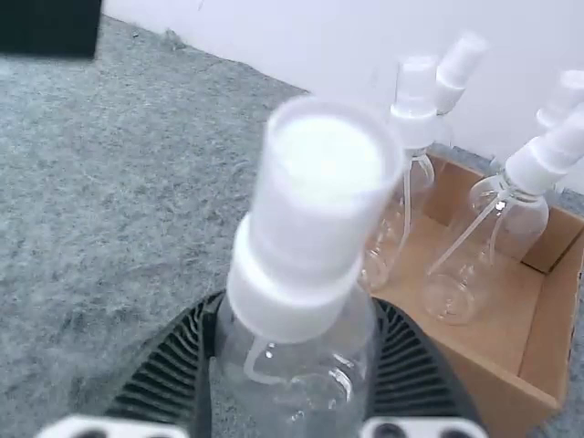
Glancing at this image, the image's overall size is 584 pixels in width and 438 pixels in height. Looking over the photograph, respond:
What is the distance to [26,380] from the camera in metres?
0.201

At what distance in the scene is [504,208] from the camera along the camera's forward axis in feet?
0.700

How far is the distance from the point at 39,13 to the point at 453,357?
19.9 centimetres

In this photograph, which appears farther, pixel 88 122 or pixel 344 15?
pixel 344 15

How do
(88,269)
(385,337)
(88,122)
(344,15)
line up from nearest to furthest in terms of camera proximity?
(385,337) → (88,269) → (88,122) → (344,15)

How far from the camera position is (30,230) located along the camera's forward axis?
27.1 centimetres

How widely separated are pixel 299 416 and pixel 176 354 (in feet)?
0.122

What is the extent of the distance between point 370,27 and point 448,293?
28.1 cm

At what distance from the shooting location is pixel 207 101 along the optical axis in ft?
1.418

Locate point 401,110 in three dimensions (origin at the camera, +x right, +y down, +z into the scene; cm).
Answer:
(4.9, -5.2, 19.8)

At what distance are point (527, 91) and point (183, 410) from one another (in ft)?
1.349

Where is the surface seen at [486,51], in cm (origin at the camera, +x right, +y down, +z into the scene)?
(17.2, -15.5, 38.0)

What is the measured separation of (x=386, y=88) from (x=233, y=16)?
7.90 inches

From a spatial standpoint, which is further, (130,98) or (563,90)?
(130,98)

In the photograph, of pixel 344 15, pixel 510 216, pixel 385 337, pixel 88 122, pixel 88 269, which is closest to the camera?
pixel 385 337

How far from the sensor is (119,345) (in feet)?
0.728

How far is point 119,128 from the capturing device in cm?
37.2

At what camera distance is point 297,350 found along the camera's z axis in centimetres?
10.3

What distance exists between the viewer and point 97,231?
279 mm

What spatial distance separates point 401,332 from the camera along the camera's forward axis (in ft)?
0.346

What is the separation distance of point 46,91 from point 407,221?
37.0 centimetres

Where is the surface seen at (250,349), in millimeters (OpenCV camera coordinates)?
(-12, 32, 103)

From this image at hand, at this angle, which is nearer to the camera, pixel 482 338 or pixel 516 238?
pixel 516 238
